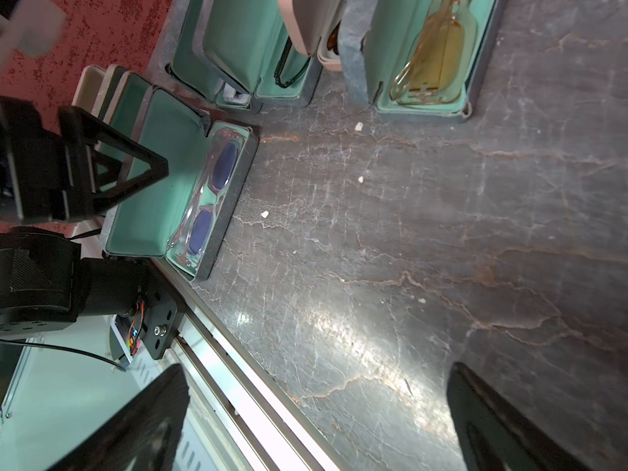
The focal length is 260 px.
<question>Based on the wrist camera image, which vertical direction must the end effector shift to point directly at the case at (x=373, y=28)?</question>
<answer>From the wrist cam's viewpoint, getting the tool on the case at (x=373, y=28) means going up.</answer>
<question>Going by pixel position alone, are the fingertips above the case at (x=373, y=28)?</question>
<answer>No.</answer>
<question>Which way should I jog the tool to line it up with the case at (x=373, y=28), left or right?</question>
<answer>To reach the case at (x=373, y=28), the hand has to go right.</answer>
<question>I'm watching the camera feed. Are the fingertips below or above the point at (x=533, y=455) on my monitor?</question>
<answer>In the photo, the fingertips are above the point at (x=533, y=455).</answer>
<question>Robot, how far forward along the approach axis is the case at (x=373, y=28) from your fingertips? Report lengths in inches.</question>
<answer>The fingertips would draw level with the case at (x=373, y=28) after a forward move of 4.4 inches.</answer>
